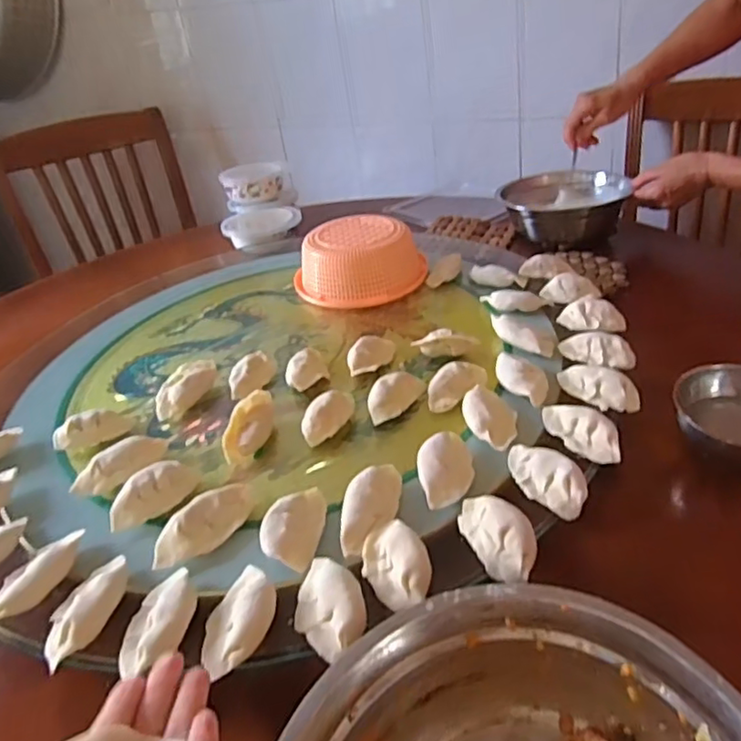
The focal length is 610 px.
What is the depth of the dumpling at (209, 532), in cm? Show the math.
Edges: (153, 566), (249, 490)
True size: about 9.0 cm
Size in pixels = sqrt((249 - 153)^2 + (566 - 490)^2) = 122 px
Distance = focal length * true size / size in pixels = 610 * 9.0 / 122 = 45.0 cm
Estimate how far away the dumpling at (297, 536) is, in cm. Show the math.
Edges: (298, 492), (298, 574)
True size: about 5.9 cm
Size in pixels = 574 - 492 = 82 px
Distance = focal length * true size / size in pixels = 610 * 5.9 / 82 = 43.9 cm
